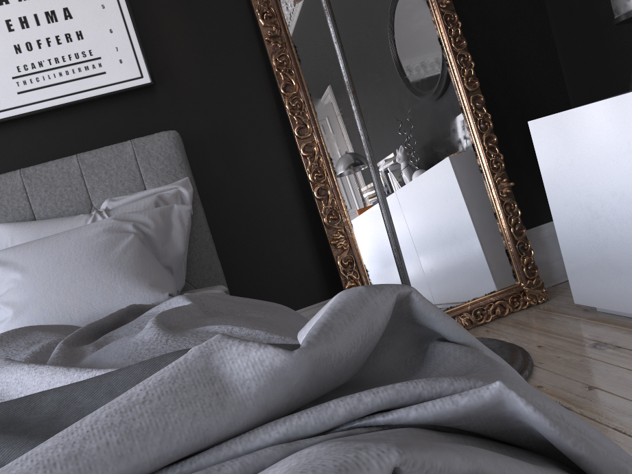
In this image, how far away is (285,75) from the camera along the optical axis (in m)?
2.82

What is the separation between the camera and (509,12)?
3.22 metres

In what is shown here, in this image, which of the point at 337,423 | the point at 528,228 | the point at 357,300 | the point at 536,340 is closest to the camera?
the point at 337,423

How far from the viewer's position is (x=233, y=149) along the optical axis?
287cm

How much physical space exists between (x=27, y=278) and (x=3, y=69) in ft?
3.62

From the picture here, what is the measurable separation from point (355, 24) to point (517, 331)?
162 centimetres

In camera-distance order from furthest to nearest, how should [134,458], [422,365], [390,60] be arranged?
[390,60], [422,365], [134,458]

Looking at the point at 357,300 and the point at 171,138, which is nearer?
the point at 357,300

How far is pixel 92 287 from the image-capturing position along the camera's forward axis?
196 cm

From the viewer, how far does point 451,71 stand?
302 centimetres

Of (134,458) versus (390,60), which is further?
(390,60)

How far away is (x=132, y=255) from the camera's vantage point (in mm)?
2085

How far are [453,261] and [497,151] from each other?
0.59m

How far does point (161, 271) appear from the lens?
2143mm

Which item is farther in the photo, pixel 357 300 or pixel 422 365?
pixel 422 365

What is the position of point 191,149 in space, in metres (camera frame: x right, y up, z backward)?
(-0.58, 0.40, -2.82)

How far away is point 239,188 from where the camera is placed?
9.44 ft

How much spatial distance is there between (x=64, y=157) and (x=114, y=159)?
27cm

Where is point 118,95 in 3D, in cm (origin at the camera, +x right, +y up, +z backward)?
(-89, 64, -273)

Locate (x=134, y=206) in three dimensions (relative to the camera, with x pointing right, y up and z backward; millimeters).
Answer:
(-738, 125, -2465)

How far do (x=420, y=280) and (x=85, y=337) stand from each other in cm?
176

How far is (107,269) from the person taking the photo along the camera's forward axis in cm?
201

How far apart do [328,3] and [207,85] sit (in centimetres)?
80
